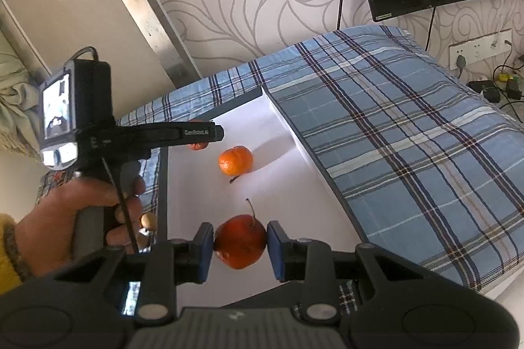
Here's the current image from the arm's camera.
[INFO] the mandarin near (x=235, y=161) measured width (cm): 4.1
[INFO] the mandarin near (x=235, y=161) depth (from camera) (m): 0.334
